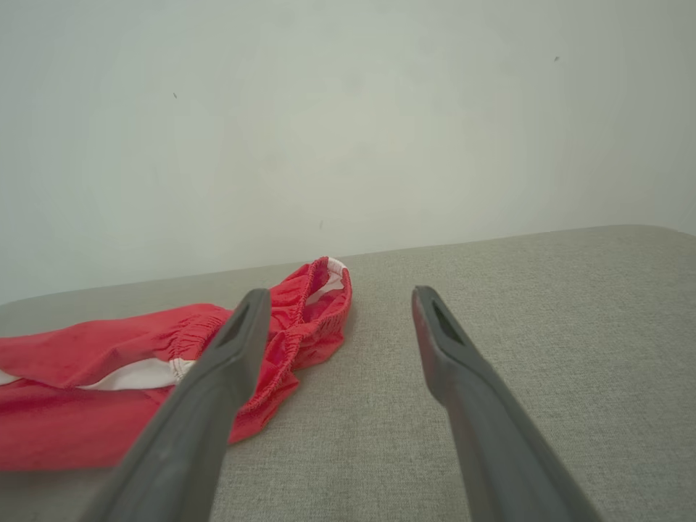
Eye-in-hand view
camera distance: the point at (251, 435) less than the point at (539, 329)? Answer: yes
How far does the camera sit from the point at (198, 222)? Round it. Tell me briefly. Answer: Maybe 0.66 meters.
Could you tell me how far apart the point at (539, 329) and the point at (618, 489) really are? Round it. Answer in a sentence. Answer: I'd say 0.13 meters.
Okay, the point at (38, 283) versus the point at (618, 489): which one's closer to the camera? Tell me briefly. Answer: Should be the point at (618, 489).
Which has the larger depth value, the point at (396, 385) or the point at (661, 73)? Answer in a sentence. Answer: The point at (661, 73) is the farther one.
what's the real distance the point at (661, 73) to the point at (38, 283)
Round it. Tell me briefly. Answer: Looks like 1.18 meters.
